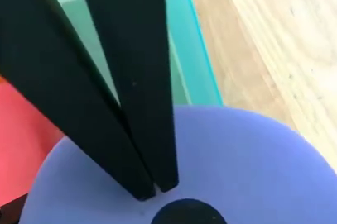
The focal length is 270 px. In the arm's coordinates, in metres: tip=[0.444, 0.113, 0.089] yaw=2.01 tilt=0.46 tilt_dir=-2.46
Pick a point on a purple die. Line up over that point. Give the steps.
Purple die: pixel (210, 174)
Where the gripper would land: (172, 182)
Error right in the picture ≈ 0.011 m
Error up in the picture ≈ 0.005 m
Picture right, in the arm's axes = (cos(yaw), sin(yaw)) = (cos(2.01), sin(2.01)) = (-0.425, 0.905)
Picture up, in the arm's axes = (-sin(yaw), cos(yaw)) = (-0.905, -0.425)
Move = error right × picture right + error up × picture up = 0.011 × (-0.425, 0.905) + 0.005 × (-0.905, -0.425) = (-0.009, 0.008) m
Target = tip + move = (0.444, 0.113) + (-0.009, 0.008) = (0.435, 0.121) m
Length of the move = √((-0.009)² + 0.008²) = 0.012 m
Lined up to begin with (within 0.02 m)? 0.012 < 0.02, so yes
